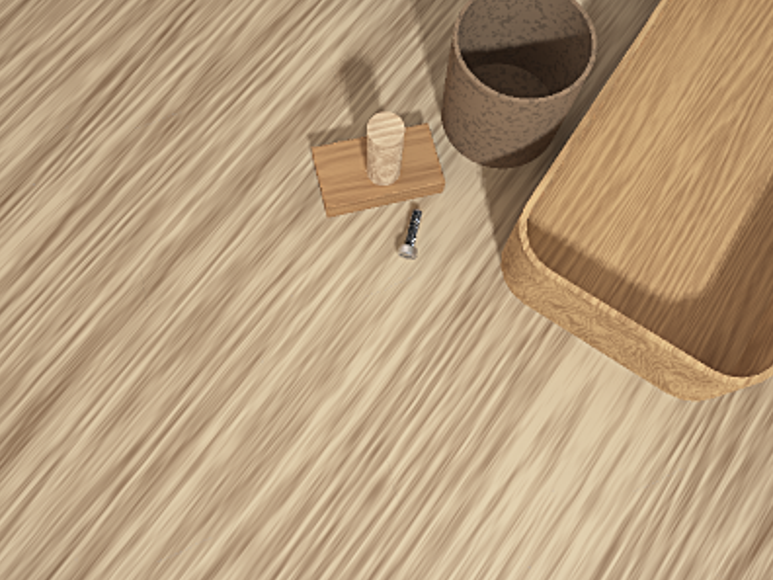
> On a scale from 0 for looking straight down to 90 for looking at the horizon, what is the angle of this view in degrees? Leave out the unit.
16
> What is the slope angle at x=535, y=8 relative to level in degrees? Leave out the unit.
90
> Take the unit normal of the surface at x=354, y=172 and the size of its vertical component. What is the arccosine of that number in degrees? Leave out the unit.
0
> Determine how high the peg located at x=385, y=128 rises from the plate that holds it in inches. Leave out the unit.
2
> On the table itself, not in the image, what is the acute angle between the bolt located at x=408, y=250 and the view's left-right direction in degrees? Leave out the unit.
76
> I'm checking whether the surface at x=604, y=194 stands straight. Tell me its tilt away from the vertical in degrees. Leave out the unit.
90
